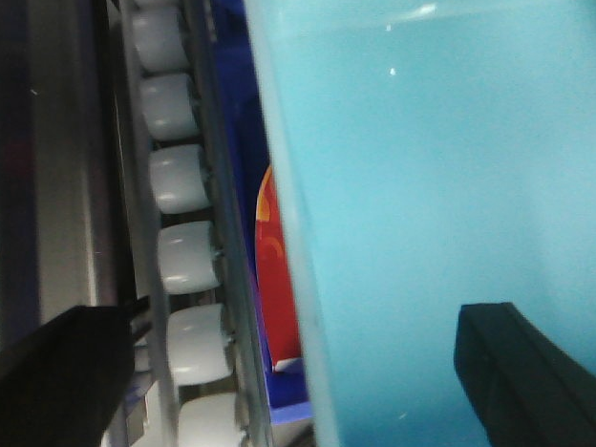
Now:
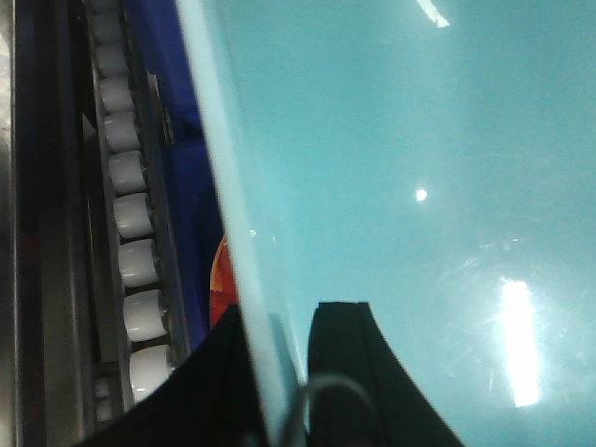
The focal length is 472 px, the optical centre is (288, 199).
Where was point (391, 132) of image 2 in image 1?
out of view
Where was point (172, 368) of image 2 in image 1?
[243, 430]
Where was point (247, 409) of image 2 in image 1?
on the gripper
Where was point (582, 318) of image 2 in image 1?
out of view
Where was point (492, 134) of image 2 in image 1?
out of view
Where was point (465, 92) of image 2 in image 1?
out of view
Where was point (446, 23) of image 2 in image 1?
out of view
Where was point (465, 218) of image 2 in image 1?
out of view
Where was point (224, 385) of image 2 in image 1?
on the gripper
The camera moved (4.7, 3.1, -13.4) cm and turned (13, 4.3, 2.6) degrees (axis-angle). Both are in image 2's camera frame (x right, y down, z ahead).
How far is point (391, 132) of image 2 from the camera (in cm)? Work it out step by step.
Match in image 1: out of view, so can't triangulate
Estimated depth ~ 19.5 cm
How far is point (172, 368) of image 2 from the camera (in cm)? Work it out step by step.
Match in image 1: (243, 430)
Lens distortion: small
With the camera's turn undone = (243, 430) rotated by (-13, -4.3, -2.6) degrees = (212, 589)
Shift in y = 589 - 368 = 221 px
Pixels from centre = 589 - 199 = 390 px
Depth = (focal length * move down - pixels from centre * move ahead) / shift = (472 * 3.1 - 390 * (-13.4)) / 221 = (1463.2 - (-5226)) / 221 = 6689.2 / 221 = 30.3 cm
